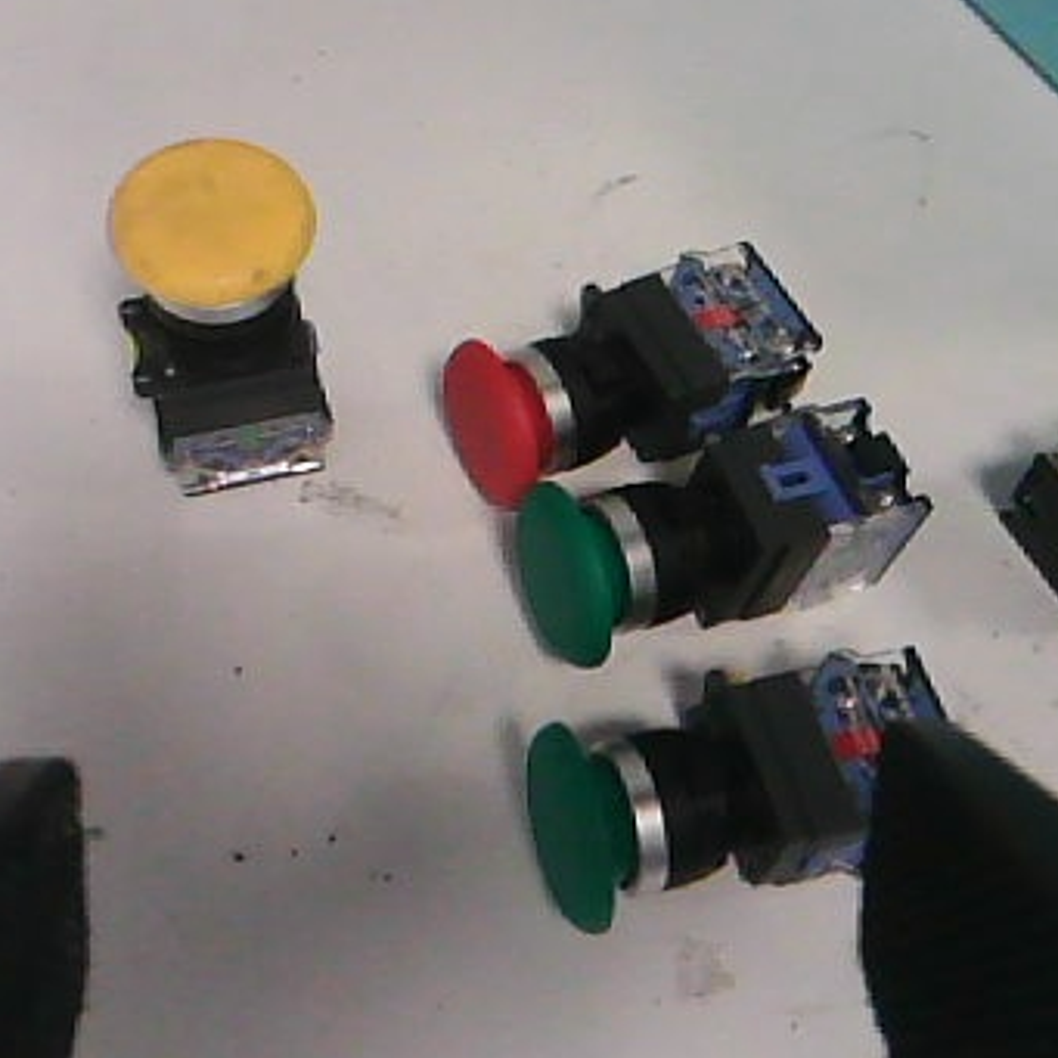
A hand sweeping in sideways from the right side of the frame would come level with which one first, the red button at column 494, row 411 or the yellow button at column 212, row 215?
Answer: The red button
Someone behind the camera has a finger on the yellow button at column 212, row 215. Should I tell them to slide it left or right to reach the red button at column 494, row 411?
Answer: Right
